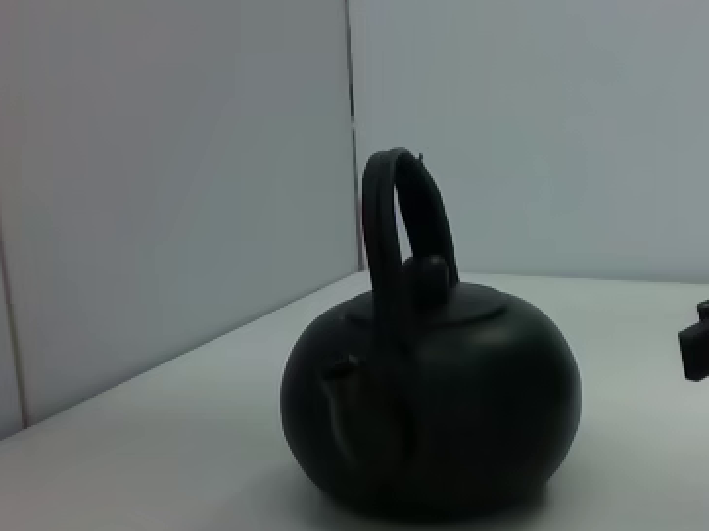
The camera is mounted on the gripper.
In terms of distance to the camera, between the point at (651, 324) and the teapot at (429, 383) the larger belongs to the point at (651, 324).
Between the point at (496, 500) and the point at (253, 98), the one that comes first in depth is the point at (496, 500).
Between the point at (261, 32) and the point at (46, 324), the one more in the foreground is the point at (46, 324).
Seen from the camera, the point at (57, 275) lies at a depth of 686 millimetres.
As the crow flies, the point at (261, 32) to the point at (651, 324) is 337 millimetres.
